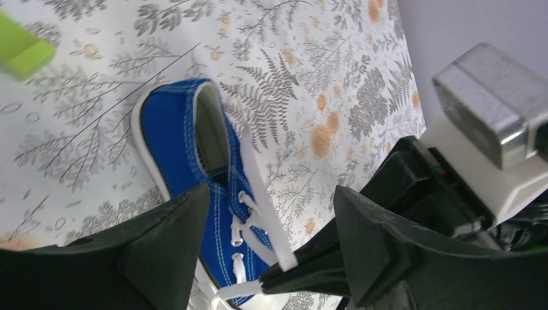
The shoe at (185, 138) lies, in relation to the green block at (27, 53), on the right side of it in the image.
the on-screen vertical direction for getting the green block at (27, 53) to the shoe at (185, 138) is down
